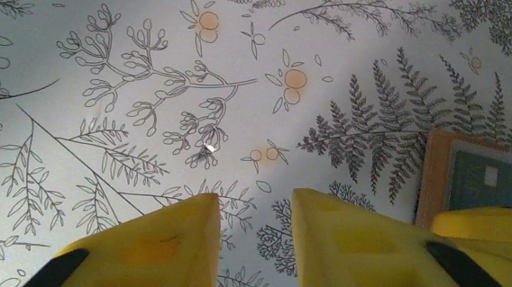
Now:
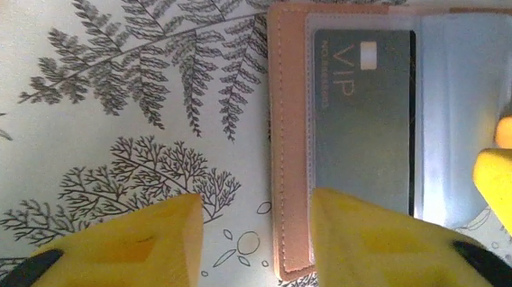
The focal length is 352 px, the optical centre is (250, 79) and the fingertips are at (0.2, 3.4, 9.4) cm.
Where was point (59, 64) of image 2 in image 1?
[317, 133]
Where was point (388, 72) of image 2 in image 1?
[504, 191]
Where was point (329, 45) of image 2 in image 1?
[464, 162]
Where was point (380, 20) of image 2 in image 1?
[502, 155]
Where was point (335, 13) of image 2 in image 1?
[471, 143]
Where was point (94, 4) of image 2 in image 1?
[339, 106]
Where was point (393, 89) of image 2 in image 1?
[506, 204]
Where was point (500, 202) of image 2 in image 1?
out of view
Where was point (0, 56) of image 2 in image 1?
[294, 122]
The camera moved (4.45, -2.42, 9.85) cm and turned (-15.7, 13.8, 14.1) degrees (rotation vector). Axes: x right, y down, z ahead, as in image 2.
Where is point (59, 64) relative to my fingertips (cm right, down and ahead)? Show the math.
Same point in image 1: (317, 133)
Lens distortion: small
With the camera's turn undone = (317, 133) rotated by (15.7, -13.8, -14.1) degrees = (231, 29)
Shift in x = 231 − 59 = 172 px
Pixels from centre = 231 − 250 = -19 px
Depth = (focal length × move right − pixels from centre × move ahead) / shift = (352 × 4.45 − (-19) × 9.85) / 172 = (1566.4 − (-187.15)) / 172 = 1753.55 / 172 = 10.2 cm
Right of the camera = (x − centre x) × depth / focal length = (59 − 250) × 10.2 / 352 = -5.5 cm
Down from the camera = (y − centre y) × depth / focal length = (64 − 79) × 10.2 / 352 = -0.4 cm
From the fingertips = (right, down, depth) − fingertips = (-5.5, -0.4, 10.2) − (0.2, 3.4, 9.4) = (-5.7, -3.8, 0.8) cm
Between the fingers? no
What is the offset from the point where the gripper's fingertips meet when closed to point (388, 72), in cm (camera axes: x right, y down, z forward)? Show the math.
Same point in image 1: (504, 191)
Lens distortion: small
With the camera's turn undone = (504, 191) rotated by (15.7, -13.8, -14.1) degrees = (394, 39)
Shift in y = 39 − 72 = -33 px
Pixels from centre = 39 − 79 = -40 px
Depth = (focal length × move down − pixels from centre × move ahead) / shift = (352 × (-2.42) − (-40) × 9.85) / (-33) = (-851.84 − (-394)) / (-33) = -457.84 / (-33) = 13.9 cm
Right of the camera = (x − centre x) × depth / focal length = (388 − 250) × 13.9 / 352 = 5.4 cm
Down from the camera = (y − centre y) × depth / focal length = (72 − 79) × 13.9 / 352 = -0.3 cm
From the fingertips = (right, down, depth) − fingertips = (5.4, -0.3, 13.9) − (0.2, 3.4, 9.4) = (5.2, -3.7, 4.5) cm
Between the fingers? no
